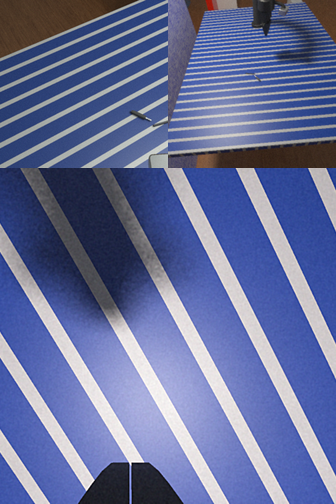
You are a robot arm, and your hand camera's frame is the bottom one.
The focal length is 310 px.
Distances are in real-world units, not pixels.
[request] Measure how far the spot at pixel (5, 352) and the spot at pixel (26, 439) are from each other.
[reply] 7.4 centimetres
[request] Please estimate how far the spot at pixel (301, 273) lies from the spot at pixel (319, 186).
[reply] 6.2 centimetres
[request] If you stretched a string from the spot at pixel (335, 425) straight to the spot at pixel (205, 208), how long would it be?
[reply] 20.1 centimetres
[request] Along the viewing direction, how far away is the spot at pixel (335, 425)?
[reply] 27.4 centimetres
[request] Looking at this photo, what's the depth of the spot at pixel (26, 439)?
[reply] 24.4 centimetres
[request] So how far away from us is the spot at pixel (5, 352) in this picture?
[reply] 23.1 centimetres
